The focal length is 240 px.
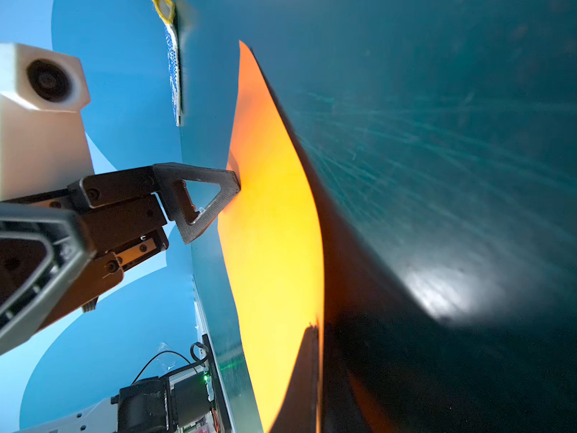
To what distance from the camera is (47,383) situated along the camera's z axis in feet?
2.28

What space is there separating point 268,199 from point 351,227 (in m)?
0.07

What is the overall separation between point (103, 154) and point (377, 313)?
68.1 centimetres

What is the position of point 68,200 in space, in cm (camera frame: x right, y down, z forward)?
(-13.2, -1.0, 16.1)

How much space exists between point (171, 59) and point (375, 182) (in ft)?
1.80

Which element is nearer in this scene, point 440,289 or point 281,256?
point 440,289

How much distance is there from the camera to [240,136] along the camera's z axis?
17.0 cm

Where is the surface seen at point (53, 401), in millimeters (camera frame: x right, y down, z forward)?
(-591, 437, 718)

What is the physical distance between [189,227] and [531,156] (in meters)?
0.20

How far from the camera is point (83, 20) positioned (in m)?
0.48

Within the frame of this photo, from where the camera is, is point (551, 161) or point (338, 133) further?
point (338, 133)

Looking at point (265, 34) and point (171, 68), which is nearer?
point (265, 34)

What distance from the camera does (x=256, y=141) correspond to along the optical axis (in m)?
0.14

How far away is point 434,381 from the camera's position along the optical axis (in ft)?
0.19

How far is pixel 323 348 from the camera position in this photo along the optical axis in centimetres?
8.1

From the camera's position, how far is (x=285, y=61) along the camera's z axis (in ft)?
0.32

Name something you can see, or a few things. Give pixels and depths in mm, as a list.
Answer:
- paper (275,244): 136 mm

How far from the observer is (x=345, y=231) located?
79 mm
